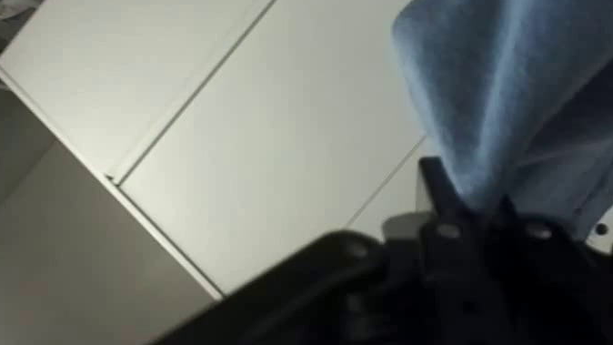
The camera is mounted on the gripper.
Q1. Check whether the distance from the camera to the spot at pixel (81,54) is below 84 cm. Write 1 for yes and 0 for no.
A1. 0

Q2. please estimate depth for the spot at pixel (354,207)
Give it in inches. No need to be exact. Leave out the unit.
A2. 56

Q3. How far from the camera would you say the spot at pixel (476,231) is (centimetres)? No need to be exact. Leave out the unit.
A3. 13

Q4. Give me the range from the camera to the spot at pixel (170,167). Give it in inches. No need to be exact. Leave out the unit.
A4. 60

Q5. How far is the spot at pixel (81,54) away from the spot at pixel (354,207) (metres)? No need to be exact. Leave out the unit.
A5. 0.76

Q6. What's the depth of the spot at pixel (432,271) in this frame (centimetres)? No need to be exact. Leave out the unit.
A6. 11

